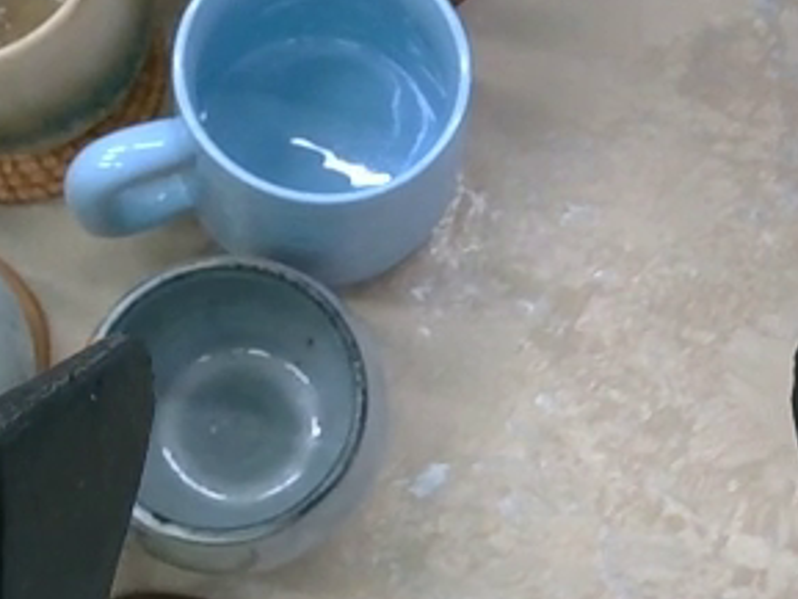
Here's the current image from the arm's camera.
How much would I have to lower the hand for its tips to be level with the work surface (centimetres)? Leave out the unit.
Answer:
25.7
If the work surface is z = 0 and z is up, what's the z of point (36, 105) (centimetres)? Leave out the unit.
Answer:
7.2
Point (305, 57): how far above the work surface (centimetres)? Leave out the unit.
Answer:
2.0
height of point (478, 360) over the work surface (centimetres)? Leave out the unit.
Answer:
0.0
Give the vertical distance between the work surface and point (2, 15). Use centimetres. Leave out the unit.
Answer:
2.3
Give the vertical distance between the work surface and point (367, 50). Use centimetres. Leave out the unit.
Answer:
2.3
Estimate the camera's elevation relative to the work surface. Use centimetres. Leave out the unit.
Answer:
40.3
